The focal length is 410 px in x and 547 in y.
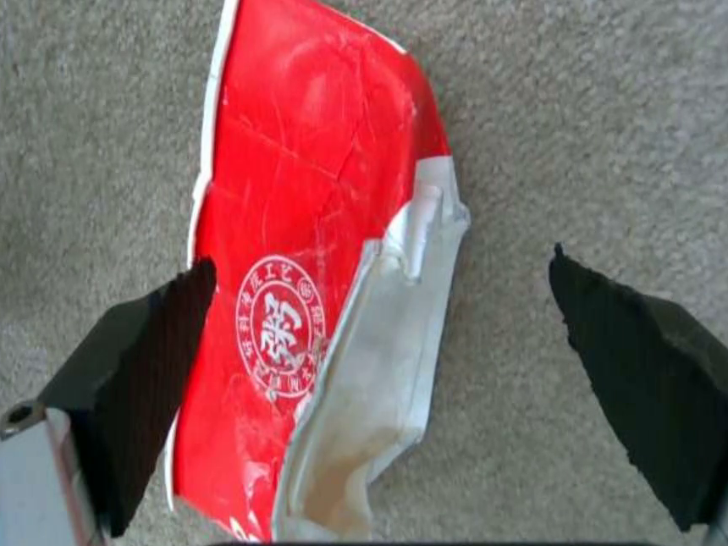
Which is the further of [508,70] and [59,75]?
[59,75]

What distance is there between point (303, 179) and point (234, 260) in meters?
0.037

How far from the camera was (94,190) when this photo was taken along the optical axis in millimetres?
177

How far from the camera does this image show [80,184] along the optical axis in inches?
7.01

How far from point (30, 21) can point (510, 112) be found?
0.654ft

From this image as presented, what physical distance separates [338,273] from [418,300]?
27 mm

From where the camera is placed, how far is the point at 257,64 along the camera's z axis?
0.446ft

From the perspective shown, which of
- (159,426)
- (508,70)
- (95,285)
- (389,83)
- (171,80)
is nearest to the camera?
(159,426)

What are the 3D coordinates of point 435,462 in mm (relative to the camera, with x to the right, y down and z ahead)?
(28, 56, 161)

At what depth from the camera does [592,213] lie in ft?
0.447

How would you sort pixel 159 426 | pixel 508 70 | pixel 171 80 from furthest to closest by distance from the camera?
1. pixel 171 80
2. pixel 508 70
3. pixel 159 426

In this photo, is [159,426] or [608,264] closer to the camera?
[159,426]

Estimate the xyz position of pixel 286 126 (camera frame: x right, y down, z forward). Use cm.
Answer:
(-2.5, -3.6, 13.3)

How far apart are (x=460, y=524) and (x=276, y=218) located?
0.374 ft

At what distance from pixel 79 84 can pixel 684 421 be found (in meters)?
0.220

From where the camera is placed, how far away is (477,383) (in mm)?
153

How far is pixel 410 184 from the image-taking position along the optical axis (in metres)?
0.110

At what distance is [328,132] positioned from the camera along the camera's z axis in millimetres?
126

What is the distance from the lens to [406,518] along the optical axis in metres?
0.167

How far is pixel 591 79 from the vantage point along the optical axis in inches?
5.14

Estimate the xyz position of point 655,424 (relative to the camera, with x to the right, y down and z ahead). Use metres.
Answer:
(0.060, 0.023, 0.086)

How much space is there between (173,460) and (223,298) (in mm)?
64

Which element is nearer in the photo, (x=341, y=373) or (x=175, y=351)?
(x=175, y=351)
